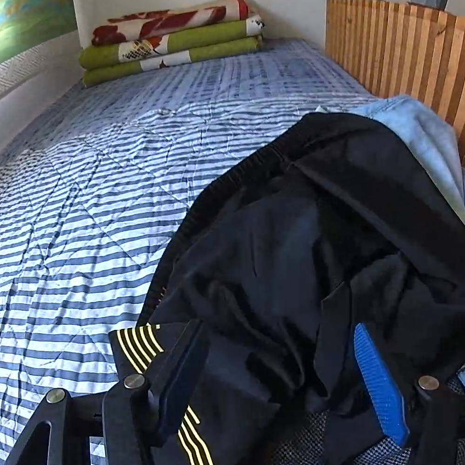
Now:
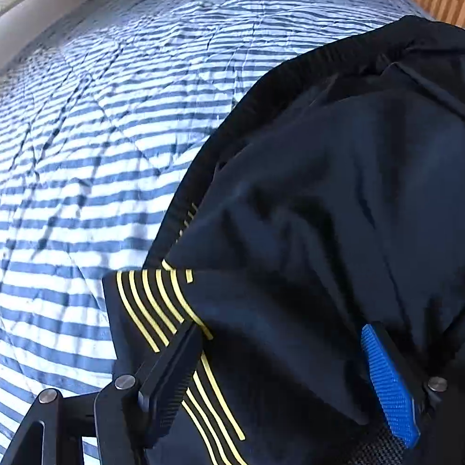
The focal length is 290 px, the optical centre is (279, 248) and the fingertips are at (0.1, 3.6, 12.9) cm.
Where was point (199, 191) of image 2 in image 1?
[166, 279]
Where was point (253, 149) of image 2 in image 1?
[197, 246]
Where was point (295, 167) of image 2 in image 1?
[220, 257]
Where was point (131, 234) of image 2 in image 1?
[125, 310]
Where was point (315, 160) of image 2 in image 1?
[232, 251]
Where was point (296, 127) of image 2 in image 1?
[221, 230]
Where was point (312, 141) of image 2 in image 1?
[230, 238]
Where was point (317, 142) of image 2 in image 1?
[233, 239]
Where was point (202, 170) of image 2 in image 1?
[167, 264]
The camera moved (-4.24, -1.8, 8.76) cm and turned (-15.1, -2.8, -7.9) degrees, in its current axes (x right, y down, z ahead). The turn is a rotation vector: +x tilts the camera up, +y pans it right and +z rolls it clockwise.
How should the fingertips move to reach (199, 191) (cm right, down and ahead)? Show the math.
In image 1: (166, 279)
Lens distortion: too large to triangulate
Depth by eye ≈ 16.2 cm
Right of the camera ≈ -4.6 cm
Down from the camera ≈ -3.3 cm
Offset = (right, down, depth) − fingertips = (-4.6, -3.3, 16.2) − (0.1, 3.6, 12.9) = (-4.7, -6.9, 3.3) cm
If I closed now, would that point be between the fingertips? no
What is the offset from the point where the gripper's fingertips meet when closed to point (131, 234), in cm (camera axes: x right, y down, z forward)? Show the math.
In image 1: (125, 310)
Lens distortion: too large to triangulate
Depth by eye ≈ 18.3 cm
Right of the camera ≈ -10.3 cm
Down from the camera ≈ -1.0 cm
Offset = (right, down, depth) − fingertips = (-10.3, -1.0, 18.3) − (0.1, 3.6, 12.9) = (-10.4, -4.6, 5.4) cm
If I closed now, would that point be between the fingertips? no
